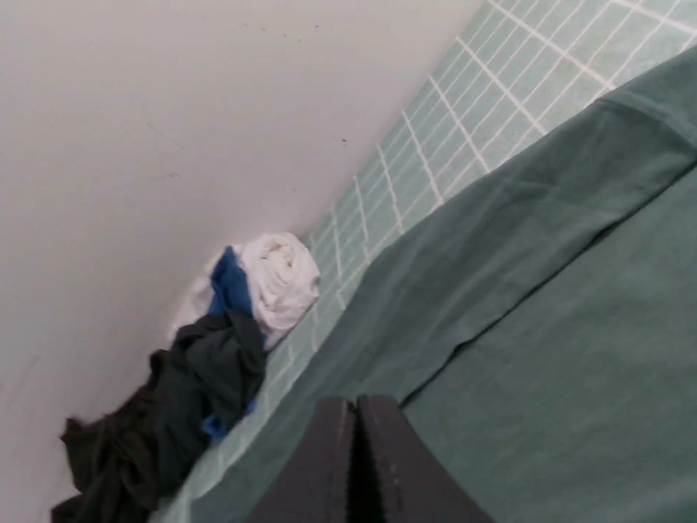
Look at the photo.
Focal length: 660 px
How much distance separates the camera from pixel (x=162, y=309)?
A) 89 cm B) 164 cm
=> A)
How much distance separates the camera from pixel (x=199, y=304)?
A) 43 cm B) 85 cm
=> B)
How much distance separates the camera from pixel (x=409, y=242)?
A) 50 cm B) 105 cm
=> A)
